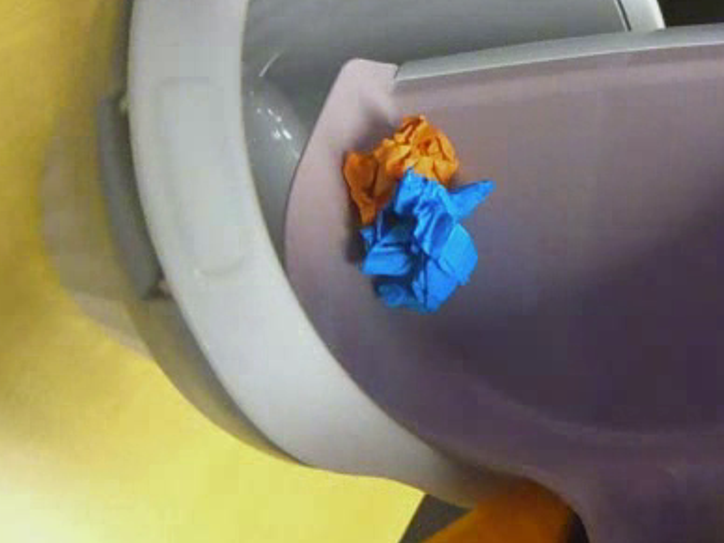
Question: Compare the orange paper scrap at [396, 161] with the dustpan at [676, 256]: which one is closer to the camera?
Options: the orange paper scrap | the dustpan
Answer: the dustpan

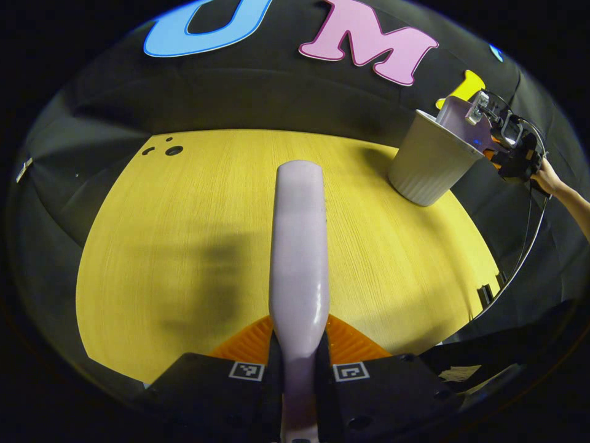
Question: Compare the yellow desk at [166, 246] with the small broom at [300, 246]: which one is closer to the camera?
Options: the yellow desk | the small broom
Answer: the small broom

